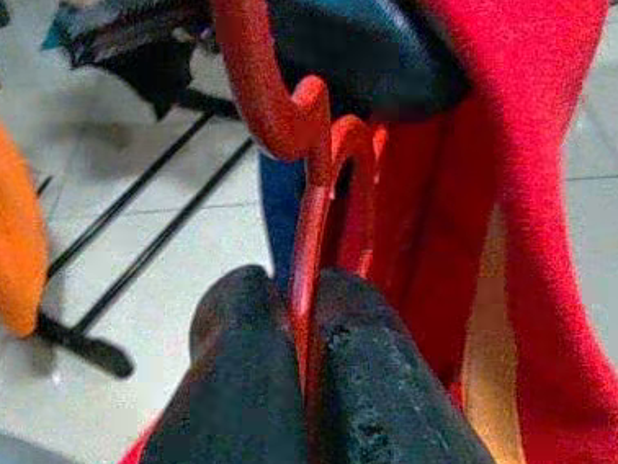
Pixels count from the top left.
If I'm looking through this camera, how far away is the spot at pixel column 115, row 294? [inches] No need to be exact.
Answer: 43 inches
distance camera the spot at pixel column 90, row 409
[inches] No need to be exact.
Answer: 38 inches
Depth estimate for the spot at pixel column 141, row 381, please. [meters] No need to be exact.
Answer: 0.97 meters
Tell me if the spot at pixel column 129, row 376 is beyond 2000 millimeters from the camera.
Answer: no
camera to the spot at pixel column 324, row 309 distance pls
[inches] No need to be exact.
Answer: 3 inches
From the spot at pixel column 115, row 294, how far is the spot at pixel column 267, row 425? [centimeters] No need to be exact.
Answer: 109 centimeters
